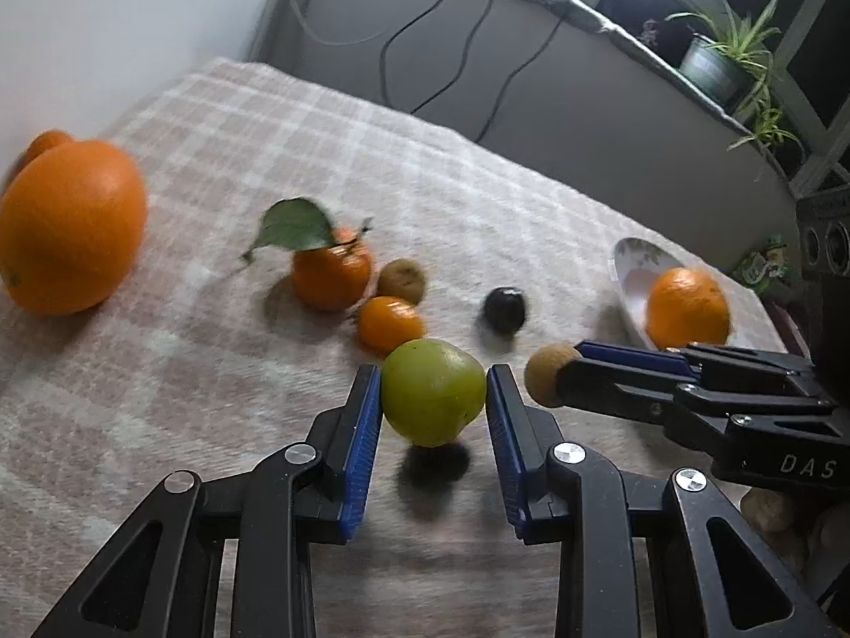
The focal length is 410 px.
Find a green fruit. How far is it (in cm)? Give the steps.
Position in the image: (433, 388)
Opposite edges: (389, 355), (468, 423)
Apparent size = √((468 - 389)² + (423 - 355)²) = 104 px
True size ≈ 3.1 cm
Depth = focal length × true size / apparent size = 410 × 3.1 / 104 = 12.2 cm
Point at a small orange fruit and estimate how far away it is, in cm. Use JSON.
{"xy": [688, 310], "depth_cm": 23.5}
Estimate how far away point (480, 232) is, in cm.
28.3
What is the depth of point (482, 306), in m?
0.225
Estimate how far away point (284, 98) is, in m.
0.299
